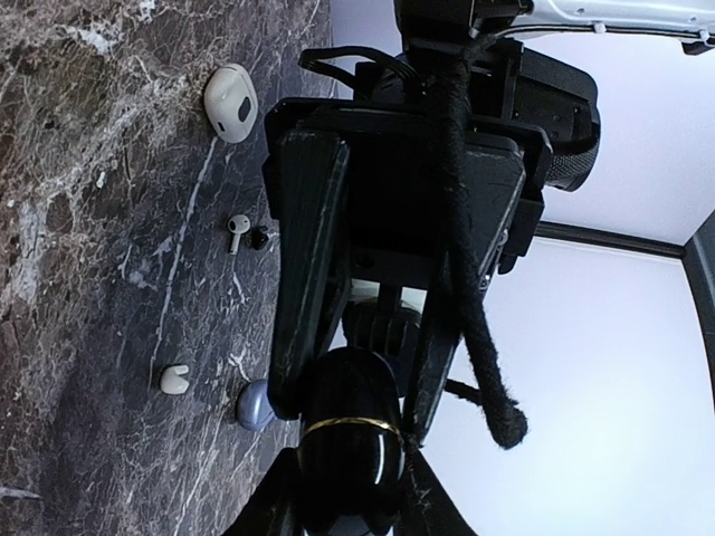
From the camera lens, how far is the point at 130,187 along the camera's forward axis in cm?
17.1

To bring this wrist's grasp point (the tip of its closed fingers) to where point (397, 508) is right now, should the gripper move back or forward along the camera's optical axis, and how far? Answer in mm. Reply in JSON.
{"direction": "back", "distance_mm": 27}

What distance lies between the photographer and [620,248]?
2.667 feet

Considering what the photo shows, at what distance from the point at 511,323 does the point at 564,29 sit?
654 mm

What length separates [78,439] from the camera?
0.462ft

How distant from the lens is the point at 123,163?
16.2 centimetres

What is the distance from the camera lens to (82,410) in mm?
145

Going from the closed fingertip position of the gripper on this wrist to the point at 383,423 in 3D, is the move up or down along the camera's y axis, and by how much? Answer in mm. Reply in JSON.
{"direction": "up", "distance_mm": 22}

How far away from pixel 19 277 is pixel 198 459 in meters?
0.216

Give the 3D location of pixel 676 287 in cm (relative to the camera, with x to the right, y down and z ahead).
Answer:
(85.6, 4.8, 73.8)

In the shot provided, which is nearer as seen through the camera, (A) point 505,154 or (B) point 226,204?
(A) point 505,154

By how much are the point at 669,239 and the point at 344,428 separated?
1128mm

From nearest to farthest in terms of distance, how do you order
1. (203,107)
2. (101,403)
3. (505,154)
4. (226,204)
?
(505,154)
(101,403)
(203,107)
(226,204)

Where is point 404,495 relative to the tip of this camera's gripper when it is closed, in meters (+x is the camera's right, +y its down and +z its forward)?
(0.012, -0.003, -0.021)

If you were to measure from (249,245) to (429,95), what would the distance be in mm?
242

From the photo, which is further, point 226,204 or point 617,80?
point 617,80

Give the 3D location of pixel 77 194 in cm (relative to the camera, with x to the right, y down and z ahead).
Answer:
(-11.7, -3.2, 13.6)

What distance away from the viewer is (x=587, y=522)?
500 mm

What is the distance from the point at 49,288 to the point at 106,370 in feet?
0.192

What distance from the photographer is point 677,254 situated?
777 mm

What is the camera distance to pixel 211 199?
25.7 centimetres

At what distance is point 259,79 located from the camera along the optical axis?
299 millimetres

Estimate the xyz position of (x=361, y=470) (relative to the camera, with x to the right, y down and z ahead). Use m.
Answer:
(0.003, 0.037, 0.064)

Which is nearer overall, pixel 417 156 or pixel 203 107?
pixel 417 156

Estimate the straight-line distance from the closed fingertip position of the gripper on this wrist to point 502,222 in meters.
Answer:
0.076

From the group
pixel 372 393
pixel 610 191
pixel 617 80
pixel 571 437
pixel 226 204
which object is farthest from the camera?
pixel 610 191

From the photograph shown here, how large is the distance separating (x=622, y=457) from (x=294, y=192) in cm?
81.8
